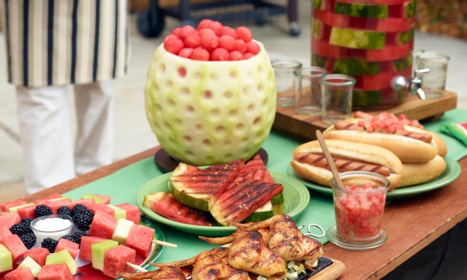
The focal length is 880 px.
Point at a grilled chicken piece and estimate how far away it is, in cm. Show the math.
Pixel: (288, 240)
Opposite edges: (231, 223), (320, 256)
Size in the image = sqrt((320 - 231)^2 + (256 - 223)^2) = 95 px
Physical size ≈ 12.9 cm
Distance = focal length * physical size / size in the image = 880 * 12.9 / 95 = 119.5 cm
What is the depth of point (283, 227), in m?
1.217
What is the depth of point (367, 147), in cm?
147.1
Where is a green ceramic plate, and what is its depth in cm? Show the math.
Pixel: (398, 192)
Opposite edges: (290, 175), (458, 176)
Size in the image = sqrt((458 - 290)^2 + (176 - 175)^2) = 168 px
Physical size ≈ 28.2 cm
Distance = focal length * physical size / size in the image = 880 * 28.2 / 168 = 147.7 cm
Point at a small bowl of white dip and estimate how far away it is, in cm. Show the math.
Pixel: (51, 227)
Opposite edges: (33, 231), (73, 223)
Size in the image = sqrt((73 - 33)^2 + (231 - 223)^2) = 41 px
Physical size ≈ 6.0 cm
Distance = focal length * physical size / size in the image = 880 * 6.0 / 41 = 128.8 cm
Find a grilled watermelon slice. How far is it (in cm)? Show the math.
Pixel: (203, 182)
Opposite edges: (173, 193), (244, 165)
Size in the image = sqrt((244 - 173)^2 + (193 - 165)^2) = 76 px
Physical size ≈ 12.1 cm
Distance = focal length * physical size / size in the image = 880 * 12.1 / 76 = 140.1 cm
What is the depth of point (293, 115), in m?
1.758
